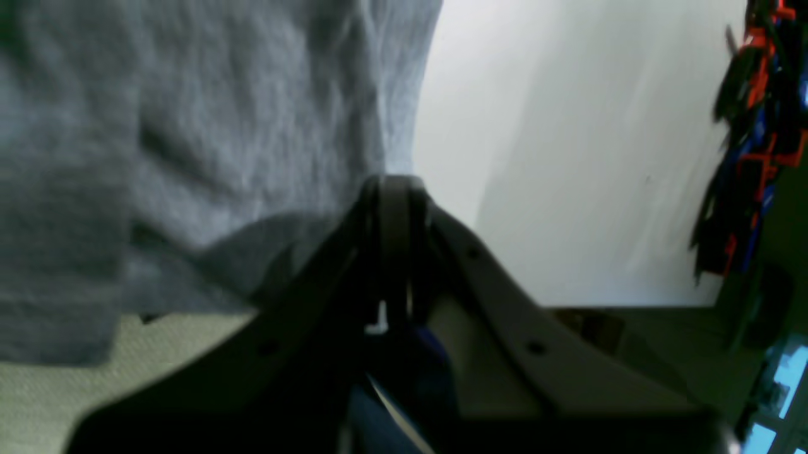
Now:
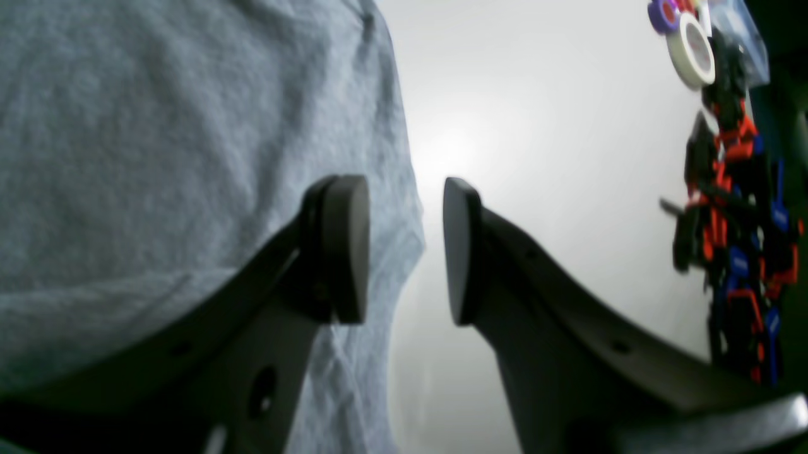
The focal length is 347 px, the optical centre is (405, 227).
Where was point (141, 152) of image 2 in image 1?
out of view
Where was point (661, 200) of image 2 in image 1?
[727, 29]
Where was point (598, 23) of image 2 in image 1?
out of view
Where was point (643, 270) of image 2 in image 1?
[687, 103]
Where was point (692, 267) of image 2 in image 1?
[722, 120]
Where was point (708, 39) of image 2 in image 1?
out of view
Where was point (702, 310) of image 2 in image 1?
[711, 169]
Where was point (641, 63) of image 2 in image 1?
out of view
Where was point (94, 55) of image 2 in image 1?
out of view
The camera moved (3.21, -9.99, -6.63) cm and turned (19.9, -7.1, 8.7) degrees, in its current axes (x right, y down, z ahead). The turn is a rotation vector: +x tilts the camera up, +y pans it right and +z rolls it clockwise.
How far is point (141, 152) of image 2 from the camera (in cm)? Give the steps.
In image 1: out of view, so can't triangulate
Depth by eye ~ 16.7 cm
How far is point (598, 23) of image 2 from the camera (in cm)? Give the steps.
In image 1: out of view, so can't triangulate
Depth by eye ~ 42.6 cm
